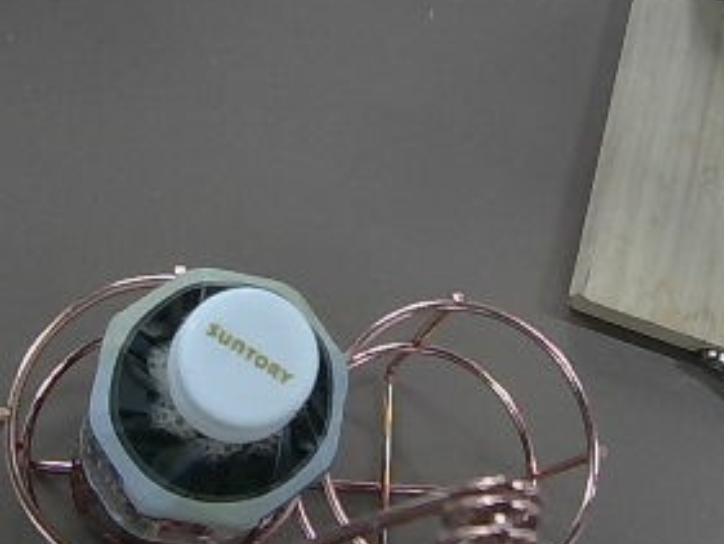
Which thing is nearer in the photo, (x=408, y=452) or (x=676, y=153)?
(x=408, y=452)

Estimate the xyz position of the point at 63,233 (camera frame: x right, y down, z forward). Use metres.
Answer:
(-0.116, -0.015, 0.468)

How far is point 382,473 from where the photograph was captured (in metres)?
0.467

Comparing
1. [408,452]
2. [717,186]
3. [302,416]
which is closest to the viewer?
[302,416]

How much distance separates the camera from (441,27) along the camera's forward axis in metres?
0.530

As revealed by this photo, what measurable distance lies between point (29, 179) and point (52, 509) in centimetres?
12.7

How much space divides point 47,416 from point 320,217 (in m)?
0.132

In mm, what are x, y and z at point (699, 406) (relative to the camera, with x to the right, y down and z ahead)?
(141, 56, 505)

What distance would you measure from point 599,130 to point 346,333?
151 mm

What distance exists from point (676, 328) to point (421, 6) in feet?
0.587

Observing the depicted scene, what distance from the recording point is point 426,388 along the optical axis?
1.582 ft

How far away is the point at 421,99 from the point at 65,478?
0.214m

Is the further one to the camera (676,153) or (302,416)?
(676,153)

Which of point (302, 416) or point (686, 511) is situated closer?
point (302, 416)

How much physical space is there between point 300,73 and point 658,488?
22.7 cm

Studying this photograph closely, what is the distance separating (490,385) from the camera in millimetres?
485

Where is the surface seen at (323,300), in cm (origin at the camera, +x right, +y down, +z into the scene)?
(-1.6, 1.1, 48.3)

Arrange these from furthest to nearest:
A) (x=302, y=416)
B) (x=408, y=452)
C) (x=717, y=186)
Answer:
(x=717, y=186), (x=408, y=452), (x=302, y=416)

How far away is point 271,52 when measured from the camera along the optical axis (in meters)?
0.509

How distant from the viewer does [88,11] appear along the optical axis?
496 mm

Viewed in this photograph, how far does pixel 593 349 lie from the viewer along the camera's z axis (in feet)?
1.647

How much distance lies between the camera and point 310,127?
0.503 m

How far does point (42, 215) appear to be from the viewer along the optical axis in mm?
468
